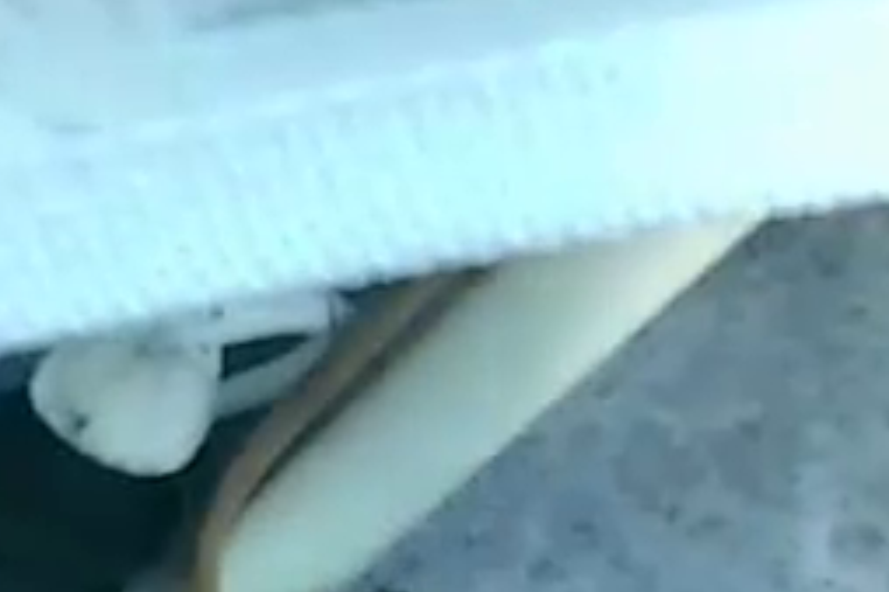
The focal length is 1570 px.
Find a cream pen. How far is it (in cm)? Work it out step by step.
Pixel: (428, 432)
Edges: (340, 338), (467, 478)
Size in pixels = sqrt((467 - 340)^2 + (478 - 338)^2) = 189 px
Real size ≈ 1.5 cm
Distance from the camera = focal length * real size / size in pixels = 1570 * 1.5 / 189 = 12.5 cm
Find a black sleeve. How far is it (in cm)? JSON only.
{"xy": [8, 541], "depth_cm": 12.5}
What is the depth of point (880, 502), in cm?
13.6
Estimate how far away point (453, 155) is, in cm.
7.8
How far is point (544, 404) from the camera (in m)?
0.124
